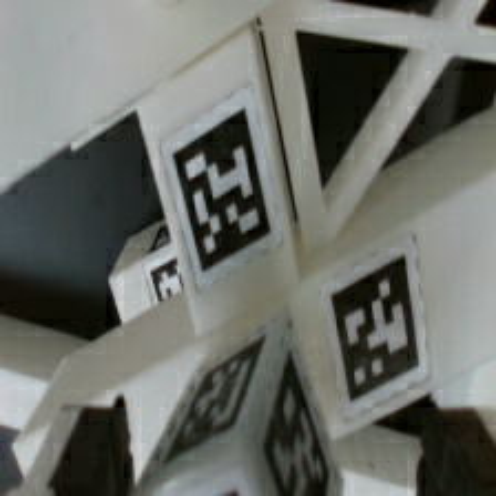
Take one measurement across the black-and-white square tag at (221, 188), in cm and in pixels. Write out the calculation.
Real size: about 2.5 cm
Edge pixels: (175, 200), (267, 177)
Size in the image = sqrt((267 - 175)^2 + (200 - 177)^2) = 95 px
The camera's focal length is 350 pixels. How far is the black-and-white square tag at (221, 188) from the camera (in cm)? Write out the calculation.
Distance = focal length * real size / size in the image = 350 * 2.5 / 95 = 9.2 cm
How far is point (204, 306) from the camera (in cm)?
9.8
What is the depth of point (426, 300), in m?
0.096
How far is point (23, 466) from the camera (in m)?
0.102
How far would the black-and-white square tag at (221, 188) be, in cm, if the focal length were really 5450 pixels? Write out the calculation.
Distance = focal length * real size / size in the image = 5450 * 2.5 / 95 = 143.4 cm
